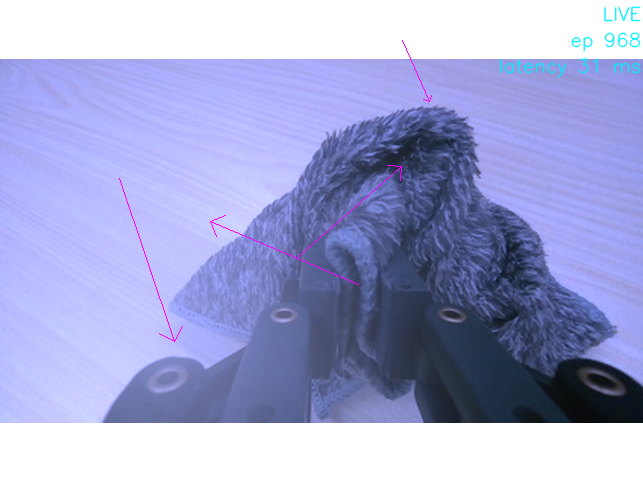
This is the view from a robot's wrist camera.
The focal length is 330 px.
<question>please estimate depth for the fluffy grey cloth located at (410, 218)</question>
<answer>0.099 metres.</answer>
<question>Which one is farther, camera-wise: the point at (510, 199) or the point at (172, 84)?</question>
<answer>The point at (172, 84).</answer>
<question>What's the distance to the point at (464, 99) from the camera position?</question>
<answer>0.271 metres.</answer>
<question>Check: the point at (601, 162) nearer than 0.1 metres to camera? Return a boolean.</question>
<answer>False</answer>
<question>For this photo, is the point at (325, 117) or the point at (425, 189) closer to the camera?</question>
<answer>The point at (425, 189).</answer>
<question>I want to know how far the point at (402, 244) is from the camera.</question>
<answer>0.103 metres.</answer>
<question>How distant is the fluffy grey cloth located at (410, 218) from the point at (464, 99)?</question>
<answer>0.224 metres.</answer>
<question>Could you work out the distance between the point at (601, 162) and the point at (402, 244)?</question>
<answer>0.216 metres.</answer>
